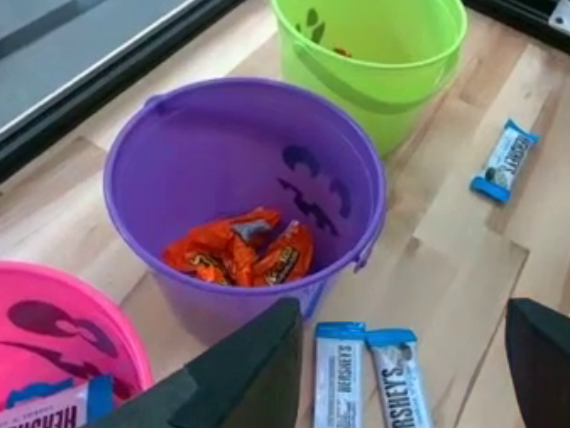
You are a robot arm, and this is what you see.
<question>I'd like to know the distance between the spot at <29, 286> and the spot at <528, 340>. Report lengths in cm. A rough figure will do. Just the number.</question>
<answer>24</answer>
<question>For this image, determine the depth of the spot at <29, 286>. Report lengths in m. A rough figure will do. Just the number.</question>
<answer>0.26</answer>
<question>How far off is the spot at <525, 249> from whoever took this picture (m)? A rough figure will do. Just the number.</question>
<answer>0.42</answer>
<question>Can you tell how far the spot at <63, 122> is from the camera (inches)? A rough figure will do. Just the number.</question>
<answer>18</answer>
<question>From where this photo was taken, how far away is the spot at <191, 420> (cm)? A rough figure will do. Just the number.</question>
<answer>6</answer>
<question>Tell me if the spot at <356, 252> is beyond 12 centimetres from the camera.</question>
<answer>Yes.</answer>
